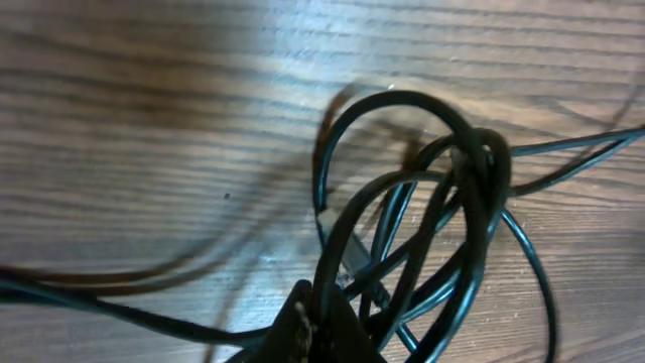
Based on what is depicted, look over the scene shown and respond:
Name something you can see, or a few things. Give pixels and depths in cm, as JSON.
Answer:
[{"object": "knot", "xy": [482, 165], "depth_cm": 10.6}]

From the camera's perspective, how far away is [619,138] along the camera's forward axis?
17.5 cm

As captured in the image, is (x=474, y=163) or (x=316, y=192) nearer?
(x=474, y=163)

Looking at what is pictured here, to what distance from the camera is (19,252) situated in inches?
4.64

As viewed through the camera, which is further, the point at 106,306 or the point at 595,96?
the point at 595,96

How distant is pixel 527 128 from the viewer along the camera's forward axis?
0.519 ft

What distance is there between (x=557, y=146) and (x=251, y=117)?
154 millimetres

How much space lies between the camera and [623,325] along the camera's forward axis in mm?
251

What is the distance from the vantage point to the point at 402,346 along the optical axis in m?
0.193

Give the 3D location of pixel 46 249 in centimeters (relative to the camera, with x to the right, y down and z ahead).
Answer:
(-10.3, 2.5, 12.0)

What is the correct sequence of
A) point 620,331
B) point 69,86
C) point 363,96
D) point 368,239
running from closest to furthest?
point 69,86 → point 363,96 → point 368,239 → point 620,331

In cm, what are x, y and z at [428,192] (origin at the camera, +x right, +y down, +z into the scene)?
(5.0, 0.5, 15.6)

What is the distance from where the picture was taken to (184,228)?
131 mm

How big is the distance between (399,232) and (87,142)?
13.3 centimetres

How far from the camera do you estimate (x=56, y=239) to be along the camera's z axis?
12.0cm

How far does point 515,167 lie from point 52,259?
207 mm

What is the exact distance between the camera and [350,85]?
0.128 m

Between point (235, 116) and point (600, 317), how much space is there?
0.956 feet
